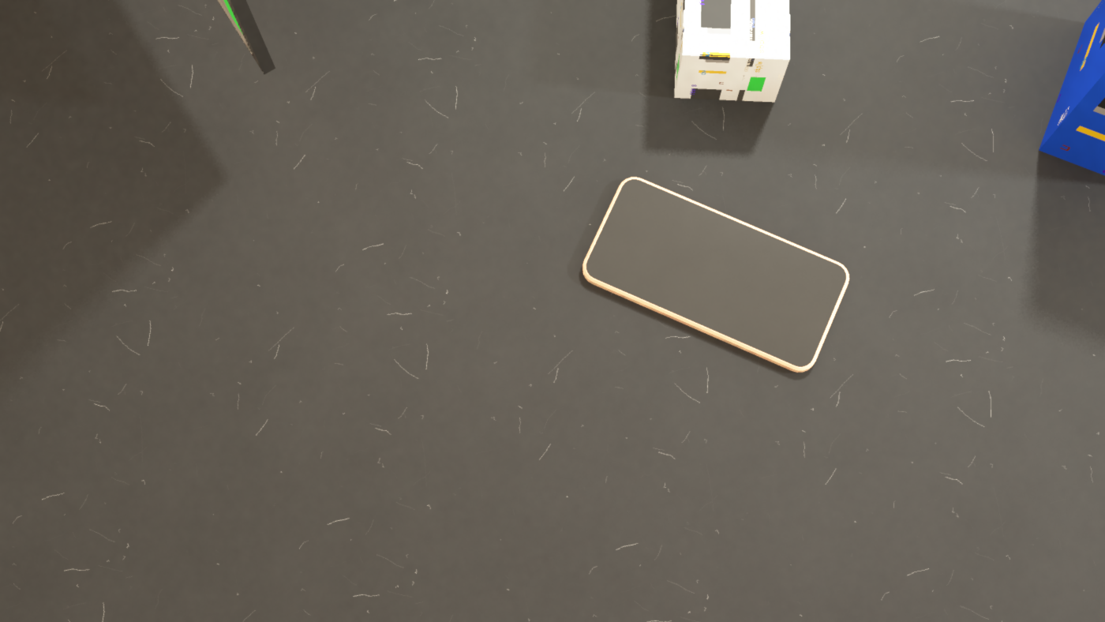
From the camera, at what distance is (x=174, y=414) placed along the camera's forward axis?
92.9cm

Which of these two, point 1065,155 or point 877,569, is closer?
point 877,569

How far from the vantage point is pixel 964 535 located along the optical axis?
2.978 ft

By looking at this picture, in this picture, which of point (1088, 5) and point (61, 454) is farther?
point (1088, 5)

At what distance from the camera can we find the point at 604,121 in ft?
3.217

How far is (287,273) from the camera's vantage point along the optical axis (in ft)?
3.128

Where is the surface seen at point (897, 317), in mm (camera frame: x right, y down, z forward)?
(220, 4, 944)

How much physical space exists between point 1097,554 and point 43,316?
67.5 cm

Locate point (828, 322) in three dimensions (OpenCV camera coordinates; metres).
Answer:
(0.174, 0.007, 0.935)

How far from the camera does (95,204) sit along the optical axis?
96.6cm

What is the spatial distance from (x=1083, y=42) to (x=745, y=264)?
0.270 metres

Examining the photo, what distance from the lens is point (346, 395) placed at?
36.69 inches

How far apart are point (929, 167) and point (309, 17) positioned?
0.426 metres

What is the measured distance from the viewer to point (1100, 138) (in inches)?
36.49

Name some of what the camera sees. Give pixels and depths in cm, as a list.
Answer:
- phone (716, 274): 94.4 cm

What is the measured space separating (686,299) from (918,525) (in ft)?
0.654

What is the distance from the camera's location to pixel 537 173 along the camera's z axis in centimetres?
97.1
